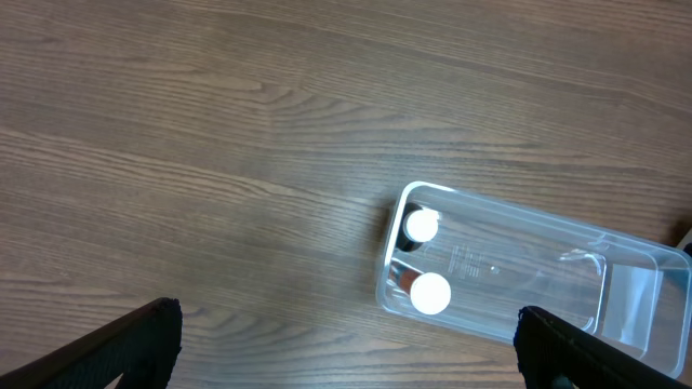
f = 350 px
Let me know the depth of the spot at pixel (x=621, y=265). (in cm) 45.9 cm
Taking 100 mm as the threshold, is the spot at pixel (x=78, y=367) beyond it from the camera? no
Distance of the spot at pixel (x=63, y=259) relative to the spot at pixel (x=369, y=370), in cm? 38.0 cm
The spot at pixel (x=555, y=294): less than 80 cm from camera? yes
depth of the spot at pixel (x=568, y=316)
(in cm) 44.5 cm
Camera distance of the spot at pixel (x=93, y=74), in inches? 16.9 in
